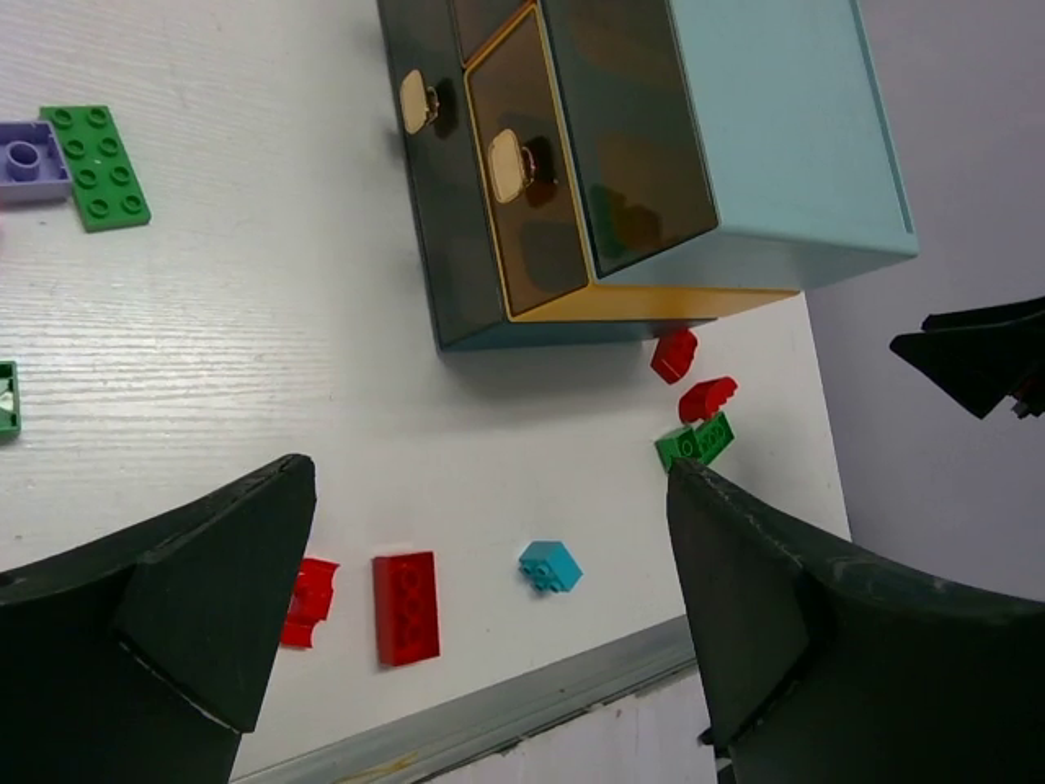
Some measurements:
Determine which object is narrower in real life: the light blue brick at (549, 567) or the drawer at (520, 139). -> light blue brick
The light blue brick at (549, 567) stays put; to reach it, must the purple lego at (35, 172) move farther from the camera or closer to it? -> farther
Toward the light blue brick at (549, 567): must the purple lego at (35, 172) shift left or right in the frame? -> right
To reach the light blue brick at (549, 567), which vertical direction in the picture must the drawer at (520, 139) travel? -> down
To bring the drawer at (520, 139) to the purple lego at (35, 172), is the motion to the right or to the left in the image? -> left
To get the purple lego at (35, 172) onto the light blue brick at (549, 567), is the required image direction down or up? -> down
